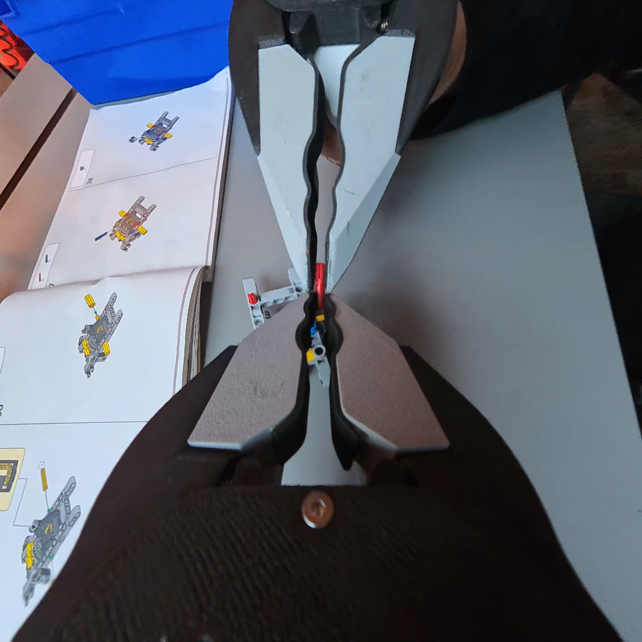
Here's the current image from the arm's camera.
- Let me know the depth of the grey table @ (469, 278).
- around 0.180 metres
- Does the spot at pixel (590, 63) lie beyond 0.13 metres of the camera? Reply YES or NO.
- YES
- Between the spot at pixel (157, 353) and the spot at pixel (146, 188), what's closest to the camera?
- the spot at pixel (157, 353)
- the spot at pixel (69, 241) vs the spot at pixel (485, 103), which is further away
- the spot at pixel (69, 241)
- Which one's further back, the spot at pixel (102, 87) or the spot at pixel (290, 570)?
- the spot at pixel (102, 87)
